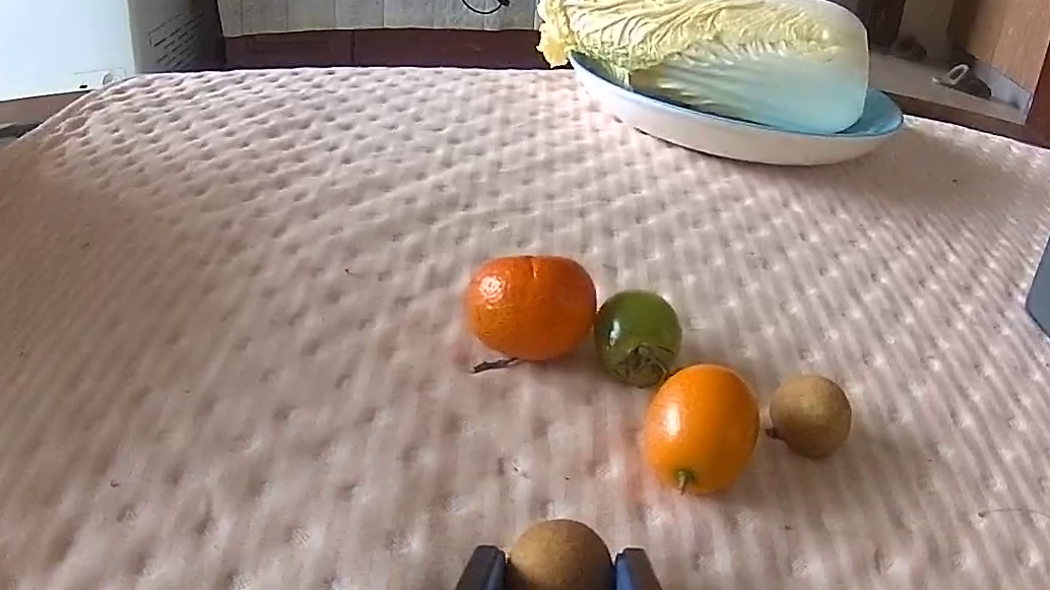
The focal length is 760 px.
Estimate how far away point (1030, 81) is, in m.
2.435
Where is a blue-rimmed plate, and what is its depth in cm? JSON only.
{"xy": [683, 126], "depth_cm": 35.9}
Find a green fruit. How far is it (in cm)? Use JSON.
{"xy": [639, 328], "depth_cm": 22.2}
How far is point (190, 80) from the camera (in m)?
0.440
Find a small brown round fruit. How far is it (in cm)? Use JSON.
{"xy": [560, 567], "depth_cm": 14.8}
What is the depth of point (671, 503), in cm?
19.6
